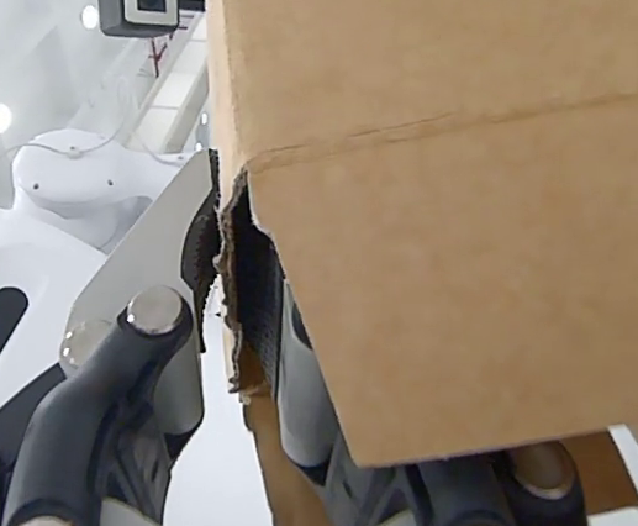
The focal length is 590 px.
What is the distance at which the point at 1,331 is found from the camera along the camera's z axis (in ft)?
1.23

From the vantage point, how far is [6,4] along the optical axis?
4.74 metres

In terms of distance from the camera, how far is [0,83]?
4.79 m

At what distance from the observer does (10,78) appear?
4904 mm

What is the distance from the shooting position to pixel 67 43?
5.62 metres

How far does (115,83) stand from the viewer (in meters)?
6.63
